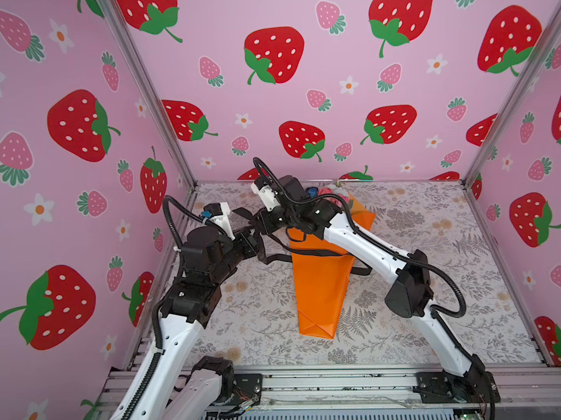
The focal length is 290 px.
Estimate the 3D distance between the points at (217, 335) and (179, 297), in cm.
40.0
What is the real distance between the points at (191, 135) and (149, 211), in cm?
32.9
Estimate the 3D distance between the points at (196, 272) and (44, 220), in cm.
35.4
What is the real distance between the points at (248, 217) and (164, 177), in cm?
48.2
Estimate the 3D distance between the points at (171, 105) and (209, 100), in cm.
15.2
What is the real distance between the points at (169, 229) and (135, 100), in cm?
64.8
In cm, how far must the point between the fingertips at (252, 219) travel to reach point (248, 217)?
1.3
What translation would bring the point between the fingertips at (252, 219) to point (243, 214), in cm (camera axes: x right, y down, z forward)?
-2.7, -1.5, 0.5
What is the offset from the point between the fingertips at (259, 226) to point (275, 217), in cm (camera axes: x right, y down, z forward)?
4.1, -2.4, 0.4
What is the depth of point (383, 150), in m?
1.163
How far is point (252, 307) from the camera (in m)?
0.901
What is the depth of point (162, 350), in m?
0.453
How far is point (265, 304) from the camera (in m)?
0.903
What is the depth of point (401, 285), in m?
0.538
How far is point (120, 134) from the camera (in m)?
0.828
